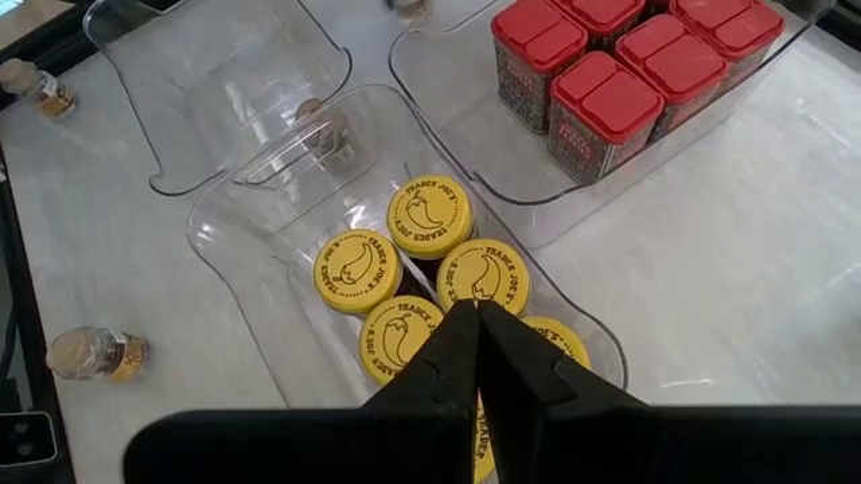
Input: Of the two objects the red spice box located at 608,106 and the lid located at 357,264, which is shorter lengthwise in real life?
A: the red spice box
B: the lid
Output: B
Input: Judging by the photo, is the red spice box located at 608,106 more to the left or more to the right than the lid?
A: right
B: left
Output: A
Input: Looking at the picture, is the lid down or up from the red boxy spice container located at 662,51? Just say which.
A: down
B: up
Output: A
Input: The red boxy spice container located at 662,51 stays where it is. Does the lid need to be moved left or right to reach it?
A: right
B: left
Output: A
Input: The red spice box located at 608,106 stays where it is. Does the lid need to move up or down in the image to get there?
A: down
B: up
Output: B
